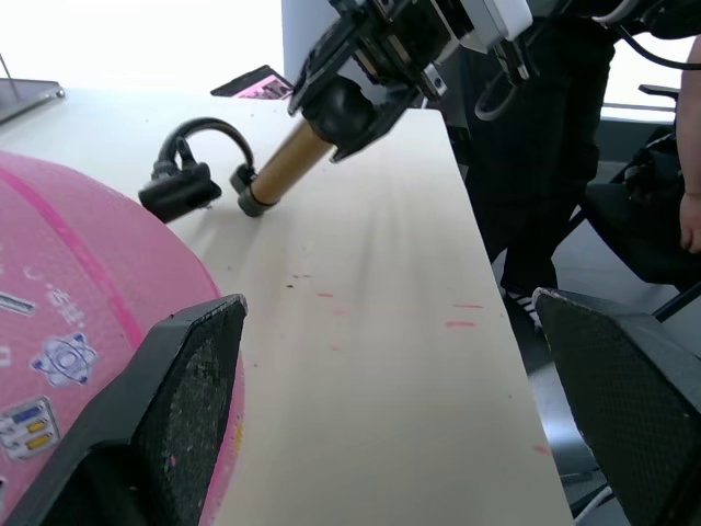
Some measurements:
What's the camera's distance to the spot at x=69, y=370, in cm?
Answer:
Roughly 8.8 centimeters.
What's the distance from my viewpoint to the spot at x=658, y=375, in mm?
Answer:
Roughly 64 millimeters.
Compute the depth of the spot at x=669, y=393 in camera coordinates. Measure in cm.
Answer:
Roughly 6.2 centimeters.
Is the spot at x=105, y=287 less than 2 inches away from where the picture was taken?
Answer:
No.
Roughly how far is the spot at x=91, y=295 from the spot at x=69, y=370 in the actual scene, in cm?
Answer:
Roughly 1.9 centimeters.
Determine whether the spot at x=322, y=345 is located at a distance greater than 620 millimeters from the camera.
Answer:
No.
